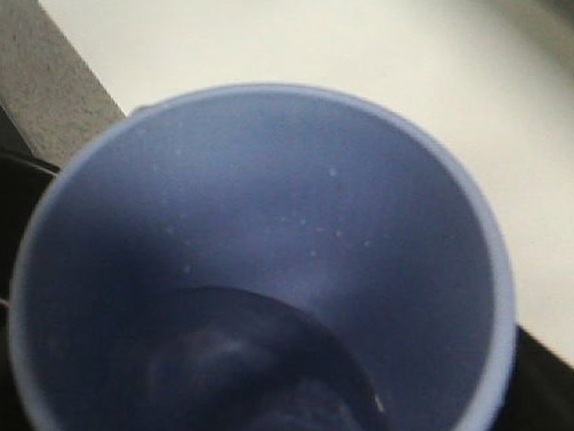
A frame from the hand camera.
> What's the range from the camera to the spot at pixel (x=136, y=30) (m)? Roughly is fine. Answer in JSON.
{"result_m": 0.52}
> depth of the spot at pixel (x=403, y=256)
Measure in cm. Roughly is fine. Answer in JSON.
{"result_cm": 12}
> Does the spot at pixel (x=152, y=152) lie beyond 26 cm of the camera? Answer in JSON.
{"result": false}
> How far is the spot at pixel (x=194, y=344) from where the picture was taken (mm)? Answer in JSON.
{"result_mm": 143}
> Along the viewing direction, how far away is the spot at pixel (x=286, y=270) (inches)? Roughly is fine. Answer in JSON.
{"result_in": 6}
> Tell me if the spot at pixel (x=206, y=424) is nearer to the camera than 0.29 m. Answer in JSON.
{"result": true}
